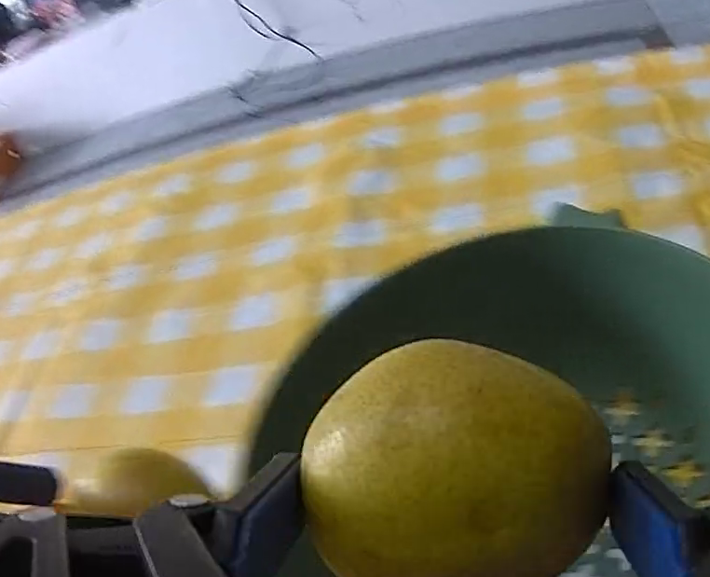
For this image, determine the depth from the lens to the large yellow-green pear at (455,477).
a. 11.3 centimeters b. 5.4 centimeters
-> a
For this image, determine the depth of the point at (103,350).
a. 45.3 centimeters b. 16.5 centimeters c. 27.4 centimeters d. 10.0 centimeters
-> a
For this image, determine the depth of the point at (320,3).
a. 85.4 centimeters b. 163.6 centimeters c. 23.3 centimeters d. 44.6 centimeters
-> b
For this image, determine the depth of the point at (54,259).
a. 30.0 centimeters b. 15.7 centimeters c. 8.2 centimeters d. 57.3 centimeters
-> d
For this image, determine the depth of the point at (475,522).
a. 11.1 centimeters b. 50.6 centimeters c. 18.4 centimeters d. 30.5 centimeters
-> a
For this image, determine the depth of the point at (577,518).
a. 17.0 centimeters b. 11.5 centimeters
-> b
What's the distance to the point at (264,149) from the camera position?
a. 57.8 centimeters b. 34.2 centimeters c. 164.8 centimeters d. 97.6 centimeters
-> a
